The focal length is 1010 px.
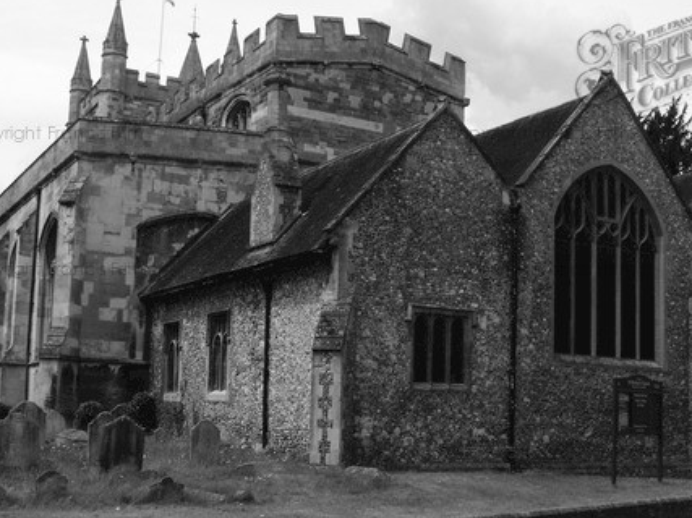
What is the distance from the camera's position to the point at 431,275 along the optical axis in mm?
18140

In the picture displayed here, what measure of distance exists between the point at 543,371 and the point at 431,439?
2.86 metres

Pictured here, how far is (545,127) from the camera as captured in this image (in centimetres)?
2146

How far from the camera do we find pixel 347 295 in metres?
17.0

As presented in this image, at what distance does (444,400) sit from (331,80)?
54.5 feet

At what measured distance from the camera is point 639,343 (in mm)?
20751

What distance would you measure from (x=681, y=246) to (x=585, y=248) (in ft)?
8.32

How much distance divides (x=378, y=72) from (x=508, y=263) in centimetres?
1510

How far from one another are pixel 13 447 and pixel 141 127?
42.8 feet

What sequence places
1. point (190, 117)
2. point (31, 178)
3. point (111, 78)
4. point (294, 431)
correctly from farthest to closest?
point (111, 78), point (190, 117), point (31, 178), point (294, 431)

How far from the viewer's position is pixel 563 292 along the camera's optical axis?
19841 mm

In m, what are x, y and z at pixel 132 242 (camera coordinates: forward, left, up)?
(26.19, 5.59, 0.45)

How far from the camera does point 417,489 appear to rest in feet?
49.0

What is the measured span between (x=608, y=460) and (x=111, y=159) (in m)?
14.6

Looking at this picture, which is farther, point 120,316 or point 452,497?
point 120,316

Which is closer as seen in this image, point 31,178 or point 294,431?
point 294,431

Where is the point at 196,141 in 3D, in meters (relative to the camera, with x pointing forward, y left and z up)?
(27.09, 4.02, 3.17)

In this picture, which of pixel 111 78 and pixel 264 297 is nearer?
pixel 264 297

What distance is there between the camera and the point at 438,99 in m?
34.2

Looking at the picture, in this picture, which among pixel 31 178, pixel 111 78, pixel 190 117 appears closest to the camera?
pixel 31 178

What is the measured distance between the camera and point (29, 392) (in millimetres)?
29813

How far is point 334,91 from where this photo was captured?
106 feet

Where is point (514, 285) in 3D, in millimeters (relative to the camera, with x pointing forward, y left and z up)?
(19055, -3161, -502)
